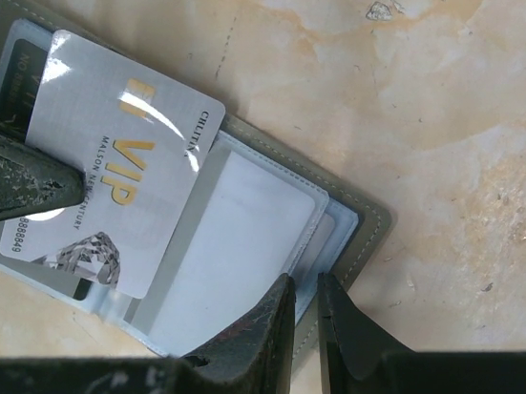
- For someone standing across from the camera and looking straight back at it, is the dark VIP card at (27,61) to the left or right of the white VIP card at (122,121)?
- Right.
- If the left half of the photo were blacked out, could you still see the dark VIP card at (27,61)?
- No.
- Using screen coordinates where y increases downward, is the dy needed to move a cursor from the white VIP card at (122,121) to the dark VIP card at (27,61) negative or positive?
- Negative.
